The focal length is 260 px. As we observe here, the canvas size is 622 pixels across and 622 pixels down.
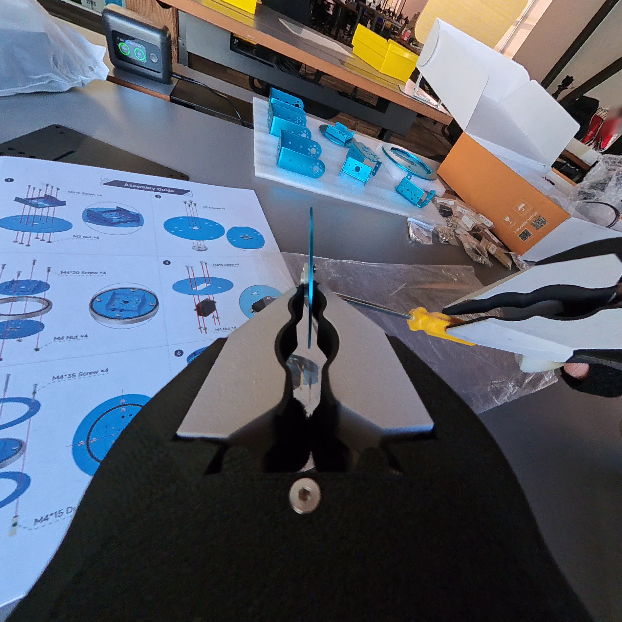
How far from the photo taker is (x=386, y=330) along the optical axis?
244 mm

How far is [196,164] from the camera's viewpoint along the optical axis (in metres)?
0.304

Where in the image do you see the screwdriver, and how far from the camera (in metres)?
(426, 319), 0.182 metres

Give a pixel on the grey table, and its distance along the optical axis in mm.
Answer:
(201, 140), 340 mm

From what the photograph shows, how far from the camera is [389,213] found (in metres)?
0.394

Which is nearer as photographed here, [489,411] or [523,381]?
[489,411]

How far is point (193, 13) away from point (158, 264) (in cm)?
110.9

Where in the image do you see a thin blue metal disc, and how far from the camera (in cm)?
[310,255], 12.4 cm

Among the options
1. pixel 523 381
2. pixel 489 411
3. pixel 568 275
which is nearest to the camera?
pixel 568 275

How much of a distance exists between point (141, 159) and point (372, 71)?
134.9 centimetres

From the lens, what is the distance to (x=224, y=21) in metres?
0.843

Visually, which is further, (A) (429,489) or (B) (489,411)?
(B) (489,411)

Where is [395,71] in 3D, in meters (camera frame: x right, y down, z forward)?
(0.398, -1.125, 1.248)

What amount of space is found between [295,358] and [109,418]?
0.111m

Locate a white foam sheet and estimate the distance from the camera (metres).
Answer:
(268,167), 0.347 metres

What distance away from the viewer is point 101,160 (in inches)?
9.92

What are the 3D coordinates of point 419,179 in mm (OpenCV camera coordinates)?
(196, -237, 479)

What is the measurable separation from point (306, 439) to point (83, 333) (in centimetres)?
14.6

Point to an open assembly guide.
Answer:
(98, 269)

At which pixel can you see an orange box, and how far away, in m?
(490, 187), 0.489 m

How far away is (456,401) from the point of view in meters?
0.073

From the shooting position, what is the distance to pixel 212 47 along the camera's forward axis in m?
0.922

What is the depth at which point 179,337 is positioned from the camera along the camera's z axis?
0.175 meters
